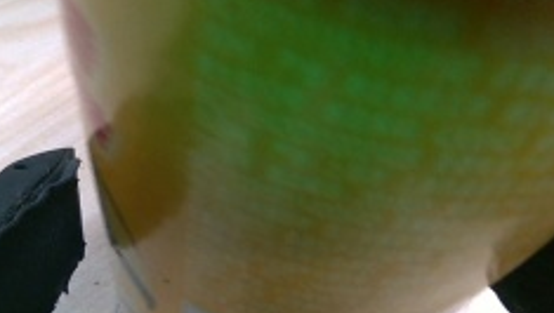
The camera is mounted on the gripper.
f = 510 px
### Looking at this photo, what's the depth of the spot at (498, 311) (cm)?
14.8 centimeters

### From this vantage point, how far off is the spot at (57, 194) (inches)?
3.1 inches

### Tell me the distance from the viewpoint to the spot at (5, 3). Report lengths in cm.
19.6 centimeters

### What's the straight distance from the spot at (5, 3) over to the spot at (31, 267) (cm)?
16.4 centimeters

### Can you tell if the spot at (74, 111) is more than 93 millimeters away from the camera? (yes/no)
yes

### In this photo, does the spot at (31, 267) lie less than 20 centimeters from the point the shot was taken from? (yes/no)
yes

